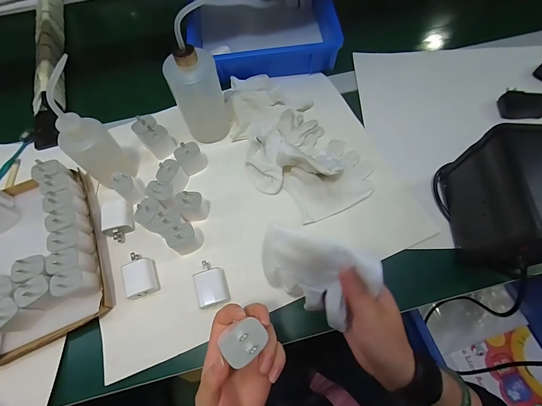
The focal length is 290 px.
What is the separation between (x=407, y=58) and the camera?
0.54 m

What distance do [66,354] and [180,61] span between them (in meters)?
0.43

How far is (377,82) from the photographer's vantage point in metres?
0.55

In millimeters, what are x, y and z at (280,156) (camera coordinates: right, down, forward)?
(15, -72, 448)

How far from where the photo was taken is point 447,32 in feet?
3.52

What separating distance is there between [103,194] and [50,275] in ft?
0.54

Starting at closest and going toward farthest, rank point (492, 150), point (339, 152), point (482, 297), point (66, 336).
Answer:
1. point (492, 150)
2. point (66, 336)
3. point (339, 152)
4. point (482, 297)

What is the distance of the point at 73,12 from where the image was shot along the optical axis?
0.74m

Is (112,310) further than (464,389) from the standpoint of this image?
Yes

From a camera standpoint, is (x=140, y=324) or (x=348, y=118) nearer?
(x=140, y=324)

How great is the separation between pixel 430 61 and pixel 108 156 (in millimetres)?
598

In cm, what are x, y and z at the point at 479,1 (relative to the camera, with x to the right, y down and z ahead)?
(70.6, -68.1, 97.4)

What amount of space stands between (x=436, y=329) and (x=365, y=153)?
547 mm

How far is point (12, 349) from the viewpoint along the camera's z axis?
1.258 ft

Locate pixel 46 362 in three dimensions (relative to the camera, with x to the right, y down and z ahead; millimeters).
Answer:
(-301, 215, 386)

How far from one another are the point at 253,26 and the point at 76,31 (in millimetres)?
497

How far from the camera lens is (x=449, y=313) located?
2.449 ft

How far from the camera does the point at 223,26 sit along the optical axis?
24.60 inches

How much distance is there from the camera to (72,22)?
75.0 centimetres

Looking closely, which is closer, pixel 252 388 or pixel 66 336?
pixel 252 388

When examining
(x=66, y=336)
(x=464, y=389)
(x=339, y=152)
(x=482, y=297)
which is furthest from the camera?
(x=482, y=297)

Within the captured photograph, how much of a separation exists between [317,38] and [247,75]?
198mm

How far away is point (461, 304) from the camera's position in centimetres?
75.3
